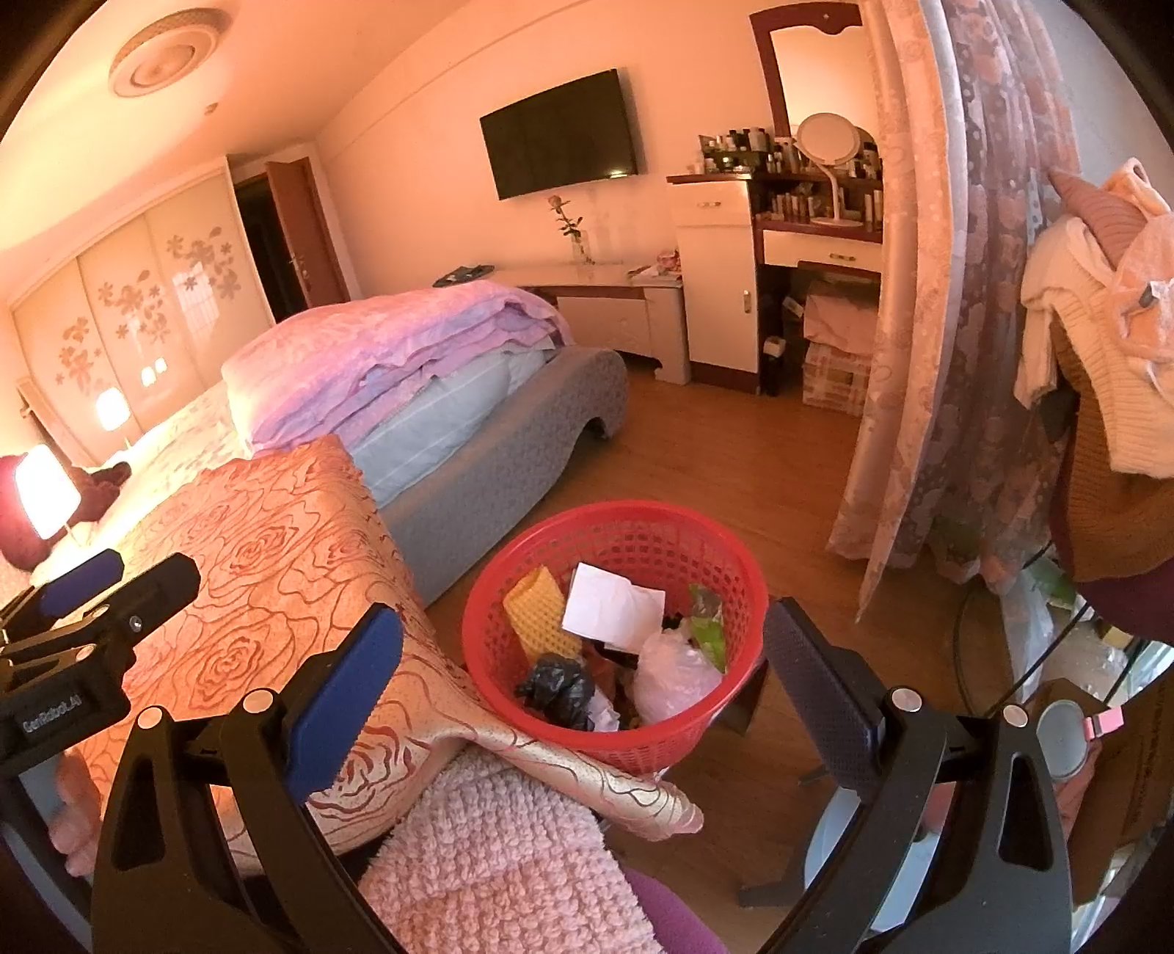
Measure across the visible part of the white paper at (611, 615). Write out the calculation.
Actual span ≈ 5.8 cm
Edge pixels: (602, 642), (625, 577)
Span in pixels = √((625 − 602)² + (642 − 577)²) = 69 px
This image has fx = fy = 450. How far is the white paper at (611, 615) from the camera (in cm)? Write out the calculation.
Distance = focal length × actual span / span in pixels = 450 × 5.8 / 69 = 37.8 cm
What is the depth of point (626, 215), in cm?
182.7
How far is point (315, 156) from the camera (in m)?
2.95
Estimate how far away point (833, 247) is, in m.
1.02
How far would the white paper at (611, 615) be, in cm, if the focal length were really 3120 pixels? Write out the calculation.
Distance = focal length × actual span / span in pixels = 3120 × 5.8 / 69 = 262.3 cm
